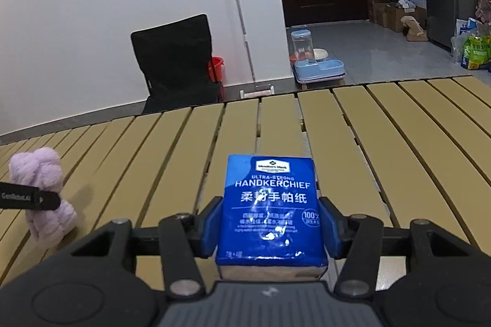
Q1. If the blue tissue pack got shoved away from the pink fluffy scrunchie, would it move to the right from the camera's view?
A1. yes

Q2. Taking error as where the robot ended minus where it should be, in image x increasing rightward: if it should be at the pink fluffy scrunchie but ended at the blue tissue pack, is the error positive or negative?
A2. positive

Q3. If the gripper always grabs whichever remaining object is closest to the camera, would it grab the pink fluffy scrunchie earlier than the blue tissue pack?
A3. no

